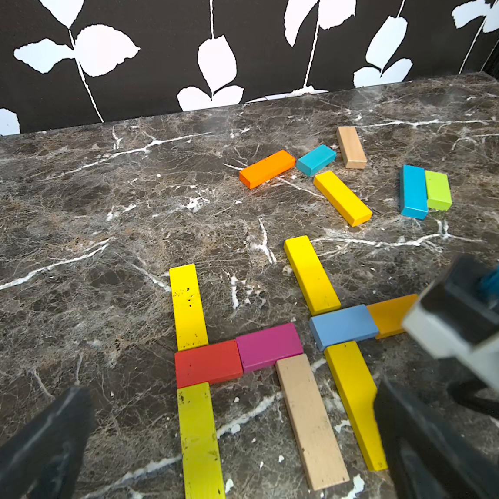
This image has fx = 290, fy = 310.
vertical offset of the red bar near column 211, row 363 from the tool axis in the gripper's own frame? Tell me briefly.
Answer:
You'd move 5.4 inches down.
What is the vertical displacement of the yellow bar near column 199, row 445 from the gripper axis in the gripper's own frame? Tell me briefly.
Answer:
Go 6.3 inches down.
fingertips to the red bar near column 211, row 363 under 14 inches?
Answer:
yep
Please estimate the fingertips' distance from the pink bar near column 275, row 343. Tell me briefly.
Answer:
7.8 inches in a straight line.
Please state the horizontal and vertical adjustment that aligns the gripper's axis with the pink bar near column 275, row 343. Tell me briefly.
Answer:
Move 1.8 inches right and 5.1 inches down.
